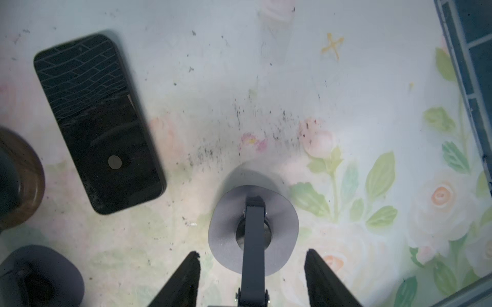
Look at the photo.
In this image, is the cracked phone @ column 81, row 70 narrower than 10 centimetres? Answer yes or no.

yes

